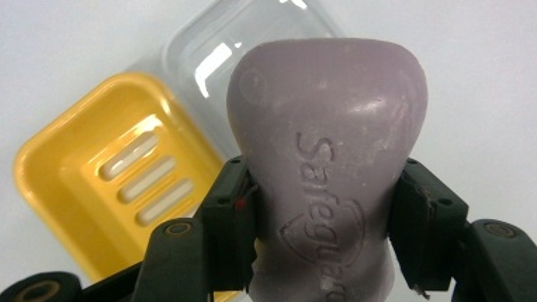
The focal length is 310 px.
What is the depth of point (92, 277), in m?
0.158
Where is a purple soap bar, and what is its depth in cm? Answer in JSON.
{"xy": [328, 94], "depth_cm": 6.4}
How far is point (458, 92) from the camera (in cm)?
18.7
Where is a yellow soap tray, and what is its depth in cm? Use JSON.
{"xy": [117, 167], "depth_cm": 18.1}
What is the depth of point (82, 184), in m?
0.176
